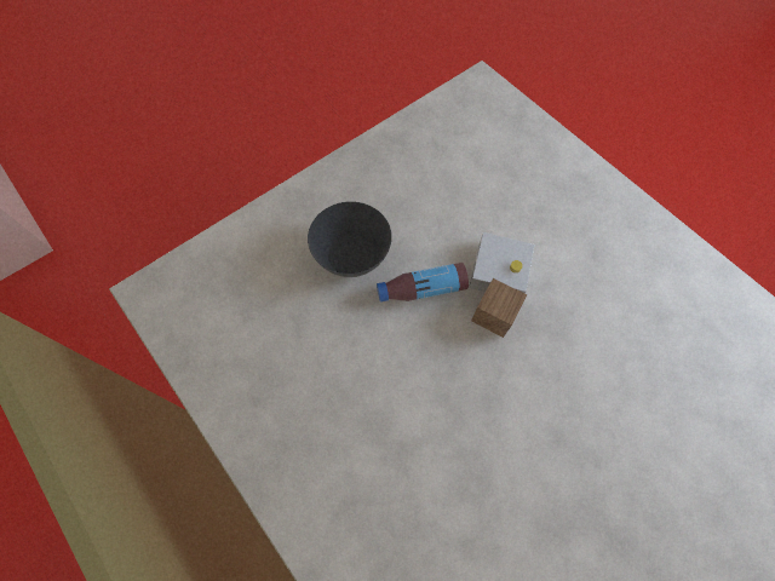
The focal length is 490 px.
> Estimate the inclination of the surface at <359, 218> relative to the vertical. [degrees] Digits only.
25
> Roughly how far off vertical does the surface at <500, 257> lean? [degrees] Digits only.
90
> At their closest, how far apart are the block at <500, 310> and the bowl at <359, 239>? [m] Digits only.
0.157
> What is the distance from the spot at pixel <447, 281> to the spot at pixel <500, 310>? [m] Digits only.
0.092
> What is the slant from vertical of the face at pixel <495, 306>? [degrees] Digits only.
90
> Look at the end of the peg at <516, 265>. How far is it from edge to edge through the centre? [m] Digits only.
0.018
